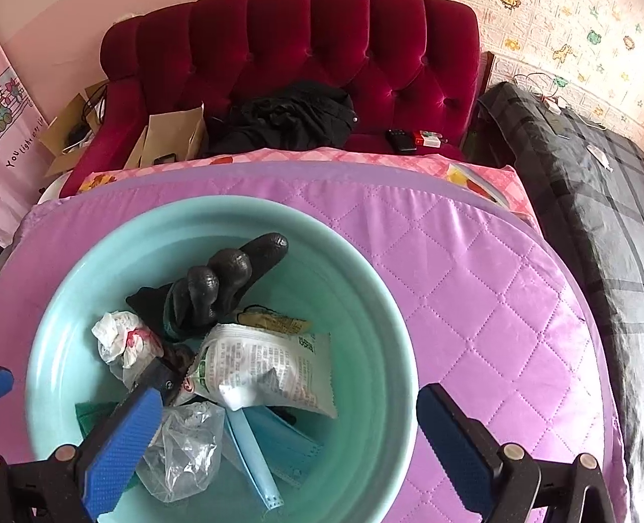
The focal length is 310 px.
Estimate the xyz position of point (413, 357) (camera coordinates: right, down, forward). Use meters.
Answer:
(0.050, 0.050, 0.155)

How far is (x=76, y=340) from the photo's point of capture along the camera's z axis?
0.184m

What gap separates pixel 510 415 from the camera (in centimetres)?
20.9

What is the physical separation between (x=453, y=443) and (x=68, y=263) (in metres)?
0.417

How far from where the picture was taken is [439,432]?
0.289 ft

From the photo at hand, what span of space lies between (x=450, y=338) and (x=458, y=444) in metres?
0.187

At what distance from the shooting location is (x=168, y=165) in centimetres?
39.5

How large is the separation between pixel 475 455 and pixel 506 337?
0.220 meters

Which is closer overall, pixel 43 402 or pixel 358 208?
pixel 43 402

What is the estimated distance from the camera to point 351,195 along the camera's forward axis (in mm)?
332

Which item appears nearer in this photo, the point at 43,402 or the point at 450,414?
the point at 450,414

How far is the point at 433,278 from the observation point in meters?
0.280

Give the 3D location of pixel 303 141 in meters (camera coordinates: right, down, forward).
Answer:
(-0.042, -0.310, 0.756)

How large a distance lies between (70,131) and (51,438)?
1264mm

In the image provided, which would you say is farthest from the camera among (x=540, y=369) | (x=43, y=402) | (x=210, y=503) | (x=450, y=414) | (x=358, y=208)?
(x=358, y=208)

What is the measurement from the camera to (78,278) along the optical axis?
0.184 m

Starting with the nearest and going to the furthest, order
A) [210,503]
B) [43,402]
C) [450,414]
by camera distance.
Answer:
[450,414] < [43,402] < [210,503]

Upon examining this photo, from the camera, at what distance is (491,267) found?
0.929ft

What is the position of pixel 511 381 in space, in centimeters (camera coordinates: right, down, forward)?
(17.3, 10.0, 22.5)

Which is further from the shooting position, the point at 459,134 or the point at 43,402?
the point at 459,134

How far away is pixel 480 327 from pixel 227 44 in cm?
96.7

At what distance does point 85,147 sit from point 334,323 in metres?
1.100

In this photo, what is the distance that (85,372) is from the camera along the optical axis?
7.38 inches
